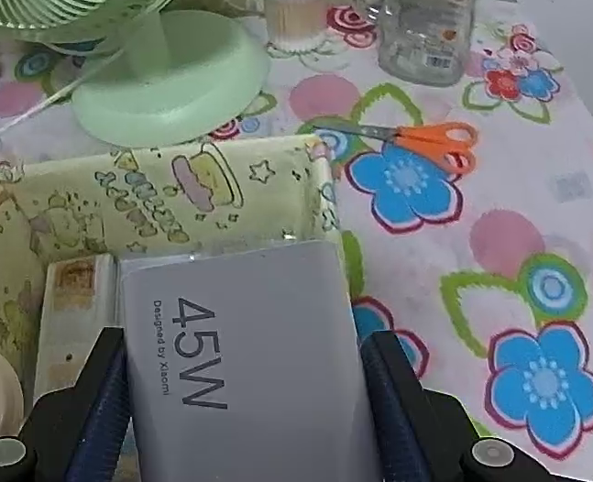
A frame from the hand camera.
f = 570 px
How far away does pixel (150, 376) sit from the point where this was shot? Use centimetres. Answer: About 10.2 cm from the camera.
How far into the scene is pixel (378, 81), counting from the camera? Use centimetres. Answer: Maybe 45.6 cm.
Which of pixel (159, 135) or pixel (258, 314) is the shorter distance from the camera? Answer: The closer one is pixel (258, 314).
